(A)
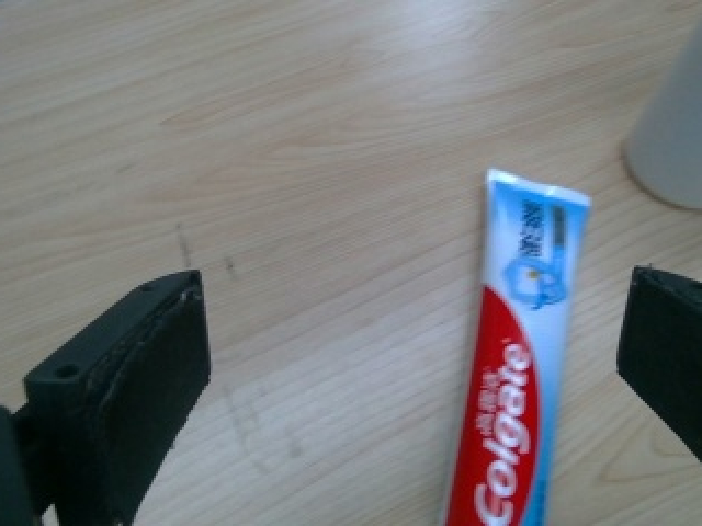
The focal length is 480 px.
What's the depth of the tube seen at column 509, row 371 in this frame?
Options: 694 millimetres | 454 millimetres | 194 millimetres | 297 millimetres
194 millimetres
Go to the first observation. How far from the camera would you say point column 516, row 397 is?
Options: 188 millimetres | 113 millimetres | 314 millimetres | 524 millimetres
188 millimetres
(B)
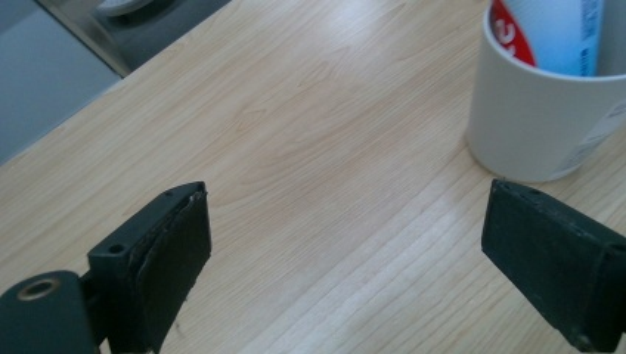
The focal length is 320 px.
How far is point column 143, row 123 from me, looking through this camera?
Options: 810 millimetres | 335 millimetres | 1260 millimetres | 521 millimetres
335 millimetres
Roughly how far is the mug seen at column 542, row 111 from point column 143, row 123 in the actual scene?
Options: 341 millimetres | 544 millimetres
341 millimetres
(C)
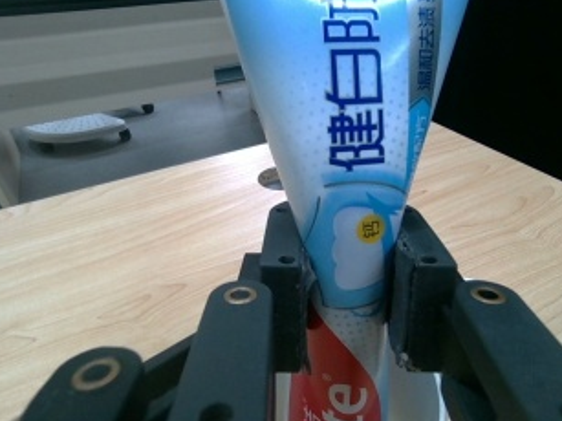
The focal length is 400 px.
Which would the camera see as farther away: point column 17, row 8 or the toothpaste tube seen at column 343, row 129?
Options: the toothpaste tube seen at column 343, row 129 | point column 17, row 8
point column 17, row 8
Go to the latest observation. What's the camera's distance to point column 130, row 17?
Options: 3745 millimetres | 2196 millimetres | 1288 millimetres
1288 millimetres
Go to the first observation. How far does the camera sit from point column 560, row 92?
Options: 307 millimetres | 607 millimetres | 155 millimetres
307 millimetres
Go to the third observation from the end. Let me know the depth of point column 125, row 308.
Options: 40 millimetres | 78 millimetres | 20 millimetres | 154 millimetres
78 millimetres
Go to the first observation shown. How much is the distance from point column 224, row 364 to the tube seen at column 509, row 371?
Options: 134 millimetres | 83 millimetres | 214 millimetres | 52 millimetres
134 millimetres
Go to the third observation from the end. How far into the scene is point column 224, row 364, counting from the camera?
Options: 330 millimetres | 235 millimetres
235 millimetres
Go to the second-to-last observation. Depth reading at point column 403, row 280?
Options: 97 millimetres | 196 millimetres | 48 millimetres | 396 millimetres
196 millimetres
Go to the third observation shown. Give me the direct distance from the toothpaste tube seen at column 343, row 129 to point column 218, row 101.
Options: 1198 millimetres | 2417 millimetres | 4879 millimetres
2417 millimetres
